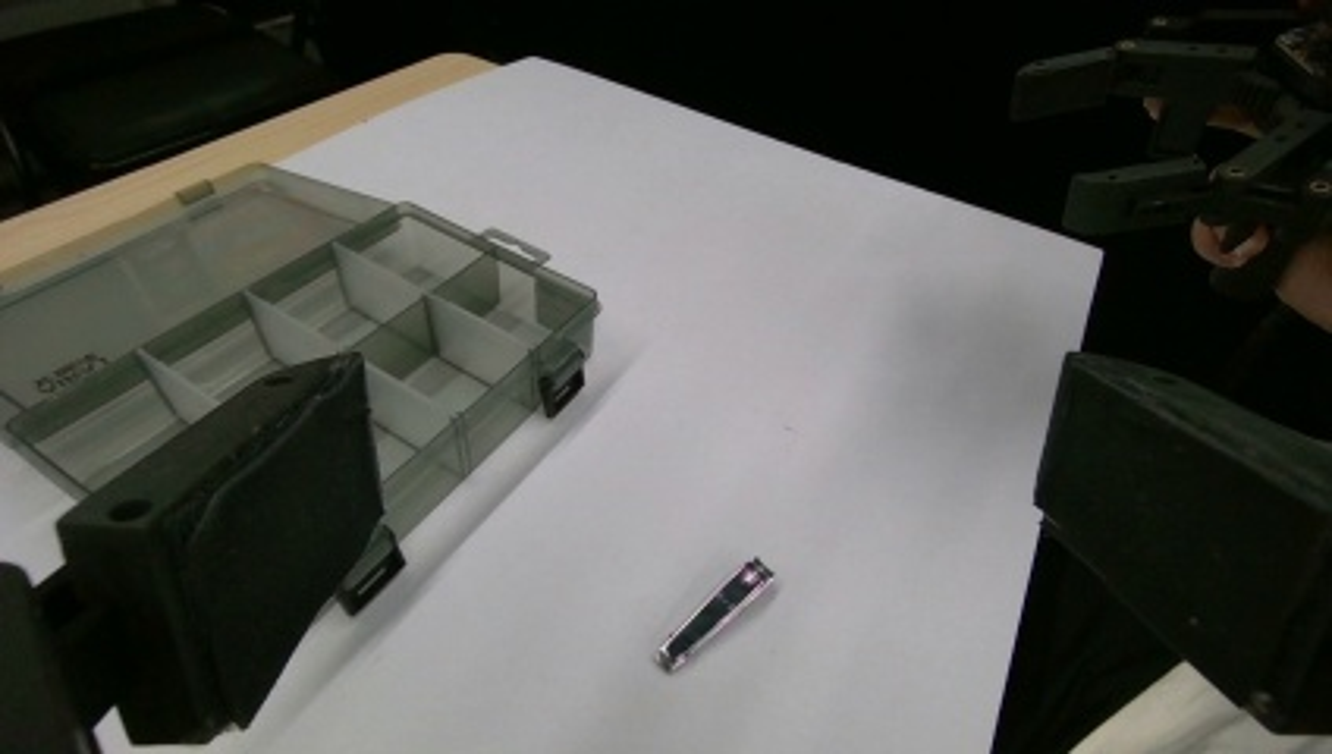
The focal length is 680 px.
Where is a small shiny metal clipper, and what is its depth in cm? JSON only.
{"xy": [736, 592], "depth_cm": 26.3}
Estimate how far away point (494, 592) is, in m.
0.262
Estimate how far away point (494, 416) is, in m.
0.293
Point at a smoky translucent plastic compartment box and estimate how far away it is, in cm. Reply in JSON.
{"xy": [274, 274], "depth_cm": 31.6}
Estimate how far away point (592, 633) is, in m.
0.255
